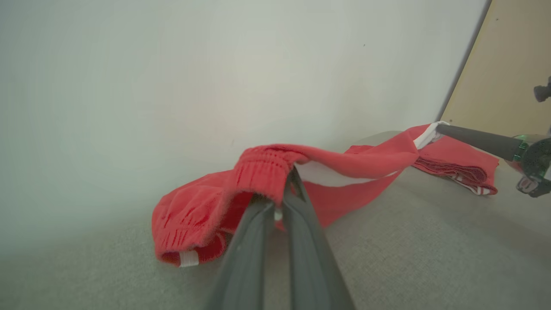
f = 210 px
Prompt: i need the depth for the spot at (293,79)
Response: ~46.2 centimetres

Prompt: Find the distance between the spot at (128,94) and the camera.
Response: ~29.7 centimetres

Prompt: the depth at the spot at (78,58)?
Response: ~25.1 centimetres

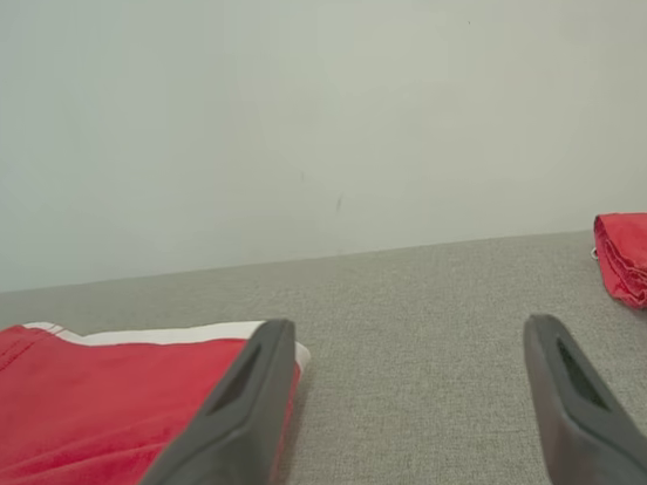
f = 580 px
Prompt: i need the depth for the spot at (406,173)
Response: ~62.2 centimetres

Prompt: Find the distance between the spot at (571,26) and the camera.
Response: ~53.8 centimetres

Prompt: the depth at the spot at (28,316)?
Response: ~48.6 centimetres

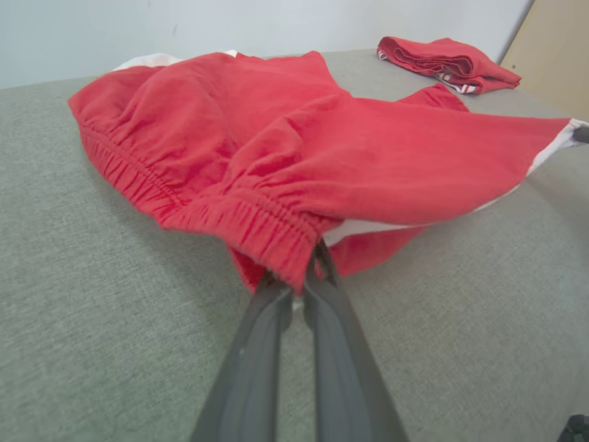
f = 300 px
Prompt: i need the depth for the spot at (484,351)
Response: ~16.1 centimetres

Prompt: Find the distance between the spot at (365,279) and the camera.
Response: ~17.3 centimetres

Prompt: the depth at the spot at (4,423)?
Response: ~9.8 centimetres

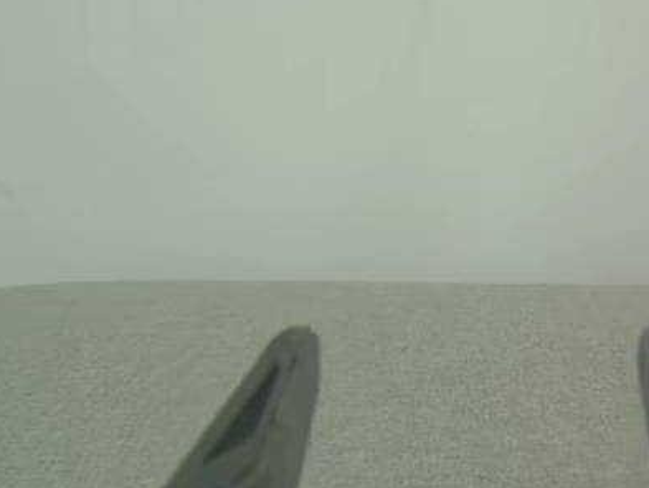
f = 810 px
Prompt: i need the depth for the spot at (303,166)
Response: ~60.4 centimetres

Prompt: Find the distance between the spot at (473,23) and the camera.
Response: ~55.8 centimetres

Prompt: the depth at the spot at (393,174)?
Response: ~59.7 centimetres

